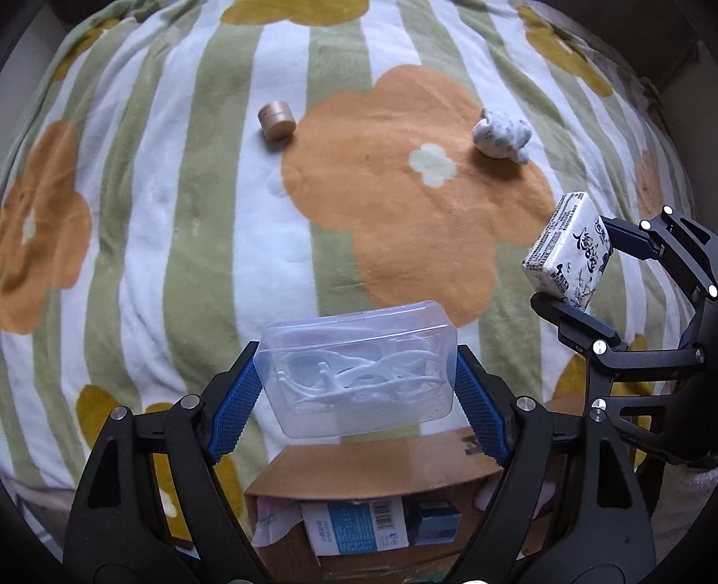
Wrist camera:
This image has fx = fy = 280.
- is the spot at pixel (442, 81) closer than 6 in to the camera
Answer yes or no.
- no
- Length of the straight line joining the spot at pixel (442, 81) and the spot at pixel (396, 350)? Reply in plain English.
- 12.6 in
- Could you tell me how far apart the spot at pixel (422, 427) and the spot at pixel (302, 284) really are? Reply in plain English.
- Approximately 6.2 in.
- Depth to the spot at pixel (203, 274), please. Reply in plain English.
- It's roughly 9.0 in from the lens.
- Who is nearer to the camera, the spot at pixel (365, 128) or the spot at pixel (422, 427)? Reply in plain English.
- I'd say the spot at pixel (422, 427).
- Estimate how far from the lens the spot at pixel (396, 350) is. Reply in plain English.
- I'd estimate 3.9 in.
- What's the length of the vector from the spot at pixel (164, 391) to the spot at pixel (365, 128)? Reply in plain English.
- Just about 12.7 in.
